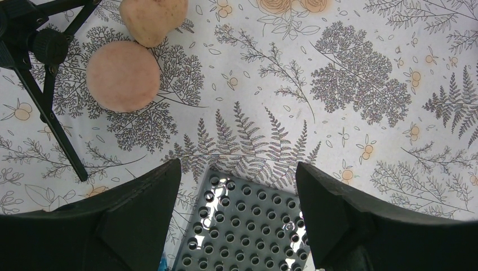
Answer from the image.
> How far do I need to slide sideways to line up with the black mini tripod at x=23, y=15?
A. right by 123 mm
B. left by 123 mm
B. left by 123 mm
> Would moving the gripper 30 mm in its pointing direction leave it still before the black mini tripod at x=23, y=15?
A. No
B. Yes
B. Yes
